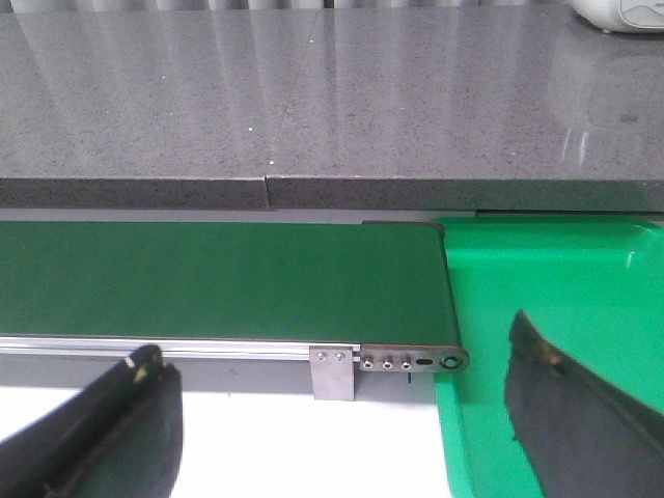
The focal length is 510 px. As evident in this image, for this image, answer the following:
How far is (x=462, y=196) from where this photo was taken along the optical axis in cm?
52.8

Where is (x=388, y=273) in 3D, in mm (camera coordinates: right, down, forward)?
(52, 32, 446)

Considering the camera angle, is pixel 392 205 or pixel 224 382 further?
pixel 392 205

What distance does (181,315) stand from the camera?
16.37 inches

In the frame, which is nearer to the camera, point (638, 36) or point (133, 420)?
point (133, 420)

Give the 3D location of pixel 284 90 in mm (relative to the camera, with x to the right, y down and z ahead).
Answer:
(-60, -201, 703)

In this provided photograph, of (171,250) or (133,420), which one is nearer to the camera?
(133,420)

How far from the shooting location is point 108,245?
0.485m

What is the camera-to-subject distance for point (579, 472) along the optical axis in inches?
3.38

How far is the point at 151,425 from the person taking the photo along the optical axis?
102mm

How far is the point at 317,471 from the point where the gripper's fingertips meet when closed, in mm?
303

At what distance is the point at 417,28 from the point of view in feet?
2.947

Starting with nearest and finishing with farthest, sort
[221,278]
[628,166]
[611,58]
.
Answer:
[221,278]
[628,166]
[611,58]

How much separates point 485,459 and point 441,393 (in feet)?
0.179

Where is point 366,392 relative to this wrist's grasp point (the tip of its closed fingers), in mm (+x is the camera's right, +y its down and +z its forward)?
(29, 100, 319)

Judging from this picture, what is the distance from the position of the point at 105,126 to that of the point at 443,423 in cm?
51.6

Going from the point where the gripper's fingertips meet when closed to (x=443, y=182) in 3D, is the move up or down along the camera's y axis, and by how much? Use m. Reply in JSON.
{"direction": "up", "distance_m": 0.088}

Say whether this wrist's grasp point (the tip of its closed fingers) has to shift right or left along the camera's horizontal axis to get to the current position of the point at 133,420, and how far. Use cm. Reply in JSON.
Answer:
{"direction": "left", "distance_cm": 3.9}

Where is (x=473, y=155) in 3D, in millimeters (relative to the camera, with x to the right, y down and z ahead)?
(155, -88, 549)

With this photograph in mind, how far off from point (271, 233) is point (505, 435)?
26.5 centimetres

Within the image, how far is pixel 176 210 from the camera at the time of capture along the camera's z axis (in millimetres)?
558

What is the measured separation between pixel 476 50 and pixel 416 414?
0.603 metres

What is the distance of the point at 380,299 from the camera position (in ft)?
1.387

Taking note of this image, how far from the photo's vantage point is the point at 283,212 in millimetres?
556

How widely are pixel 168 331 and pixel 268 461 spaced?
0.412ft

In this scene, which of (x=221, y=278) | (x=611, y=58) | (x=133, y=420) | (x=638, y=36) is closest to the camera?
(x=133, y=420)

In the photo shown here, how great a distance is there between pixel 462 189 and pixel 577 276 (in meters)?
0.151
